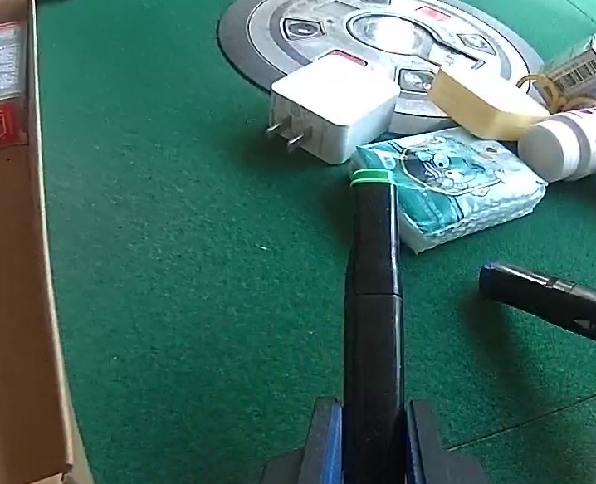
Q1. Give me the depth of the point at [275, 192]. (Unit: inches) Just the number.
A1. 8

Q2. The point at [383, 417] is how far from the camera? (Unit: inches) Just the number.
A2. 4

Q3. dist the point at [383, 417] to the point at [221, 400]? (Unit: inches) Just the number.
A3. 2

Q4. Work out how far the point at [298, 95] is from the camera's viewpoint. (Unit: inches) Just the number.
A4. 9

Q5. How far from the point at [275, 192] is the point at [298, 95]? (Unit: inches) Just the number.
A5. 2

